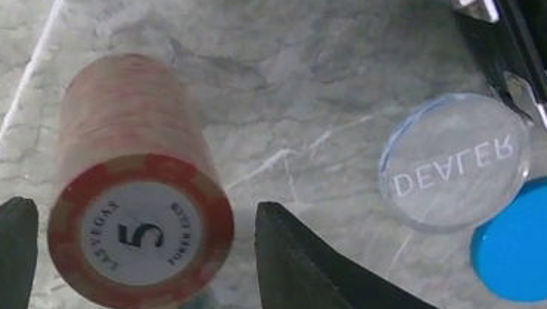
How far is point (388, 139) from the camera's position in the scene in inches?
8.57

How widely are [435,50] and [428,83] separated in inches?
0.42

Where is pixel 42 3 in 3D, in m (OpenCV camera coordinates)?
(-0.065, -0.042, 0.171)

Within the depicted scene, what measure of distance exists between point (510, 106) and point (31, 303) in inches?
6.53

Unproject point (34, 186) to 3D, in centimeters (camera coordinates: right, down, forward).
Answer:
(-7.6, 1.0, 19.4)

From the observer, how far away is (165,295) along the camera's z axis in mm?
142

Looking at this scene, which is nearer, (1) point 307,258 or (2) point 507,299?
(1) point 307,258

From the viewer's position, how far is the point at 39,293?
212 millimetres

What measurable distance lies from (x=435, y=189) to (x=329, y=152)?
0.132 ft

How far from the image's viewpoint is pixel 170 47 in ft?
0.61

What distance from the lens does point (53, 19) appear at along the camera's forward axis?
0.17 m

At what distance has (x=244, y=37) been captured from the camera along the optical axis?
0.624ft

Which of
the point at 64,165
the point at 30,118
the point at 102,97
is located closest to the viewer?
the point at 64,165

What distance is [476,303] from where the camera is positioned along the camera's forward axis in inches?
10.21

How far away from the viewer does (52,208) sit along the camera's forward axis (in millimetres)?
126

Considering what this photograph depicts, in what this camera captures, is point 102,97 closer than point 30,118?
Yes

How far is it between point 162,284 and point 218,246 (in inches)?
0.60
